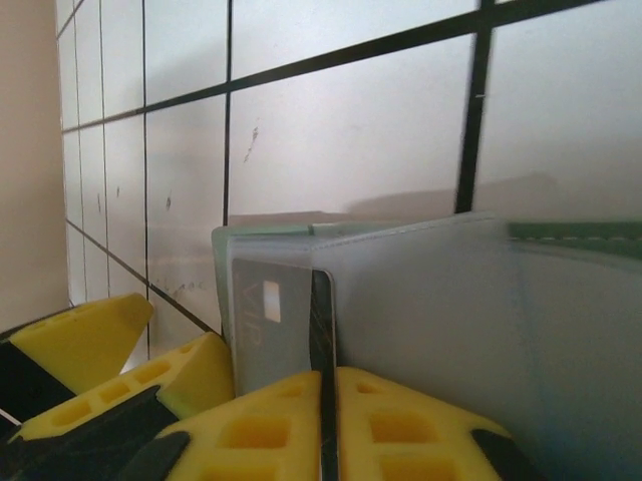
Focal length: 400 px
Considering only the image, should the card holder near x=431, y=301 be slid left or right to align with the gripper? Answer in JSON.
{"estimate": "left"}
From the camera's view, to reach the card holder near x=431, y=301, which way must the black credit card near x=323, y=321 travel horizontally? Answer in JSON.
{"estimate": "right"}
